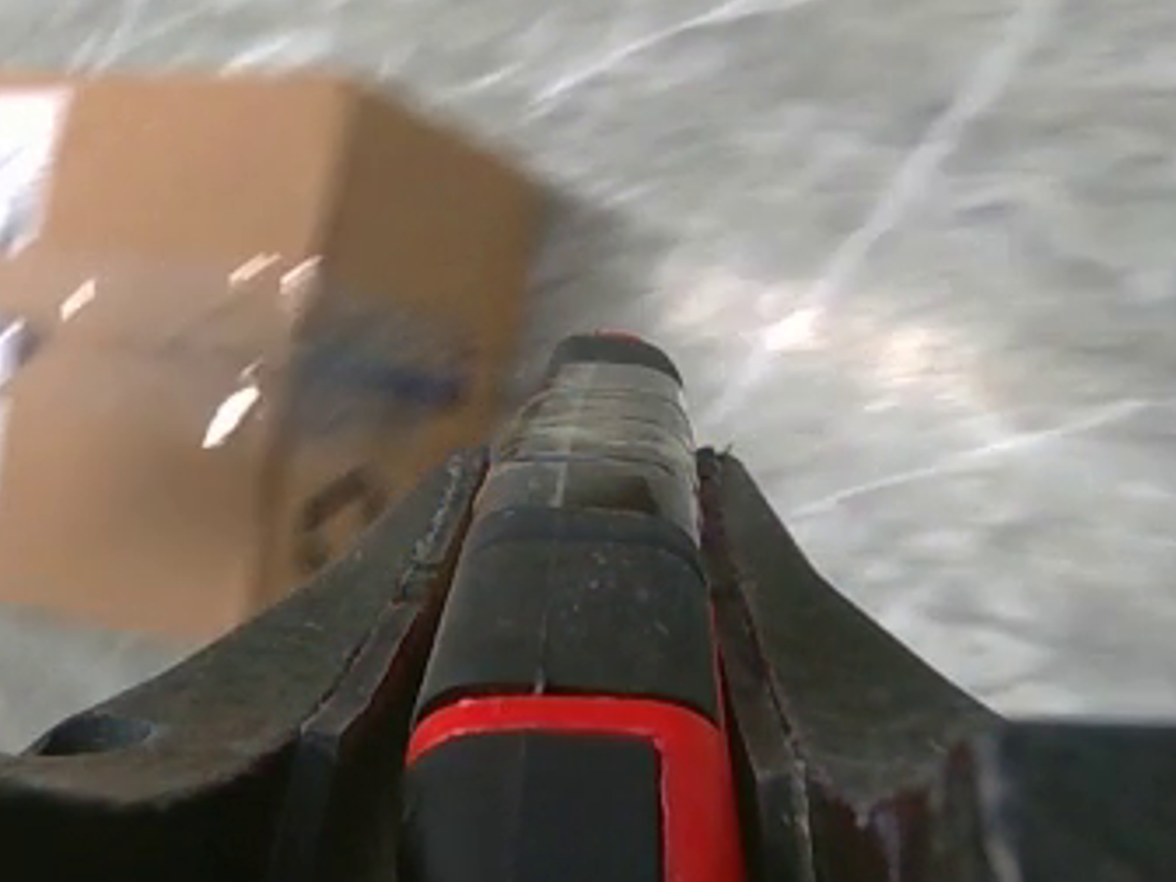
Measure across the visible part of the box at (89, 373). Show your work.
Physical size ≈ 13.9 cm
Edge pixels: (43, 608), (148, 79)
Size in pixels = √((148 − 43)² + (608 − 79)²) = 539 px
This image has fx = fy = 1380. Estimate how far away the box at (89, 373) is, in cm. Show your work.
Depth = focal length × physical size / size in pixels = 1380 × 13.9 / 539 = 35.6 cm
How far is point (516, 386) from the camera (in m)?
0.415
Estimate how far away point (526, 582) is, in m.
0.097
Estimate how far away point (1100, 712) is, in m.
0.328
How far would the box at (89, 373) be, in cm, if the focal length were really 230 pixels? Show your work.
Depth = focal length × physical size / size in pixels = 230 × 13.9 / 539 = 5.9 cm
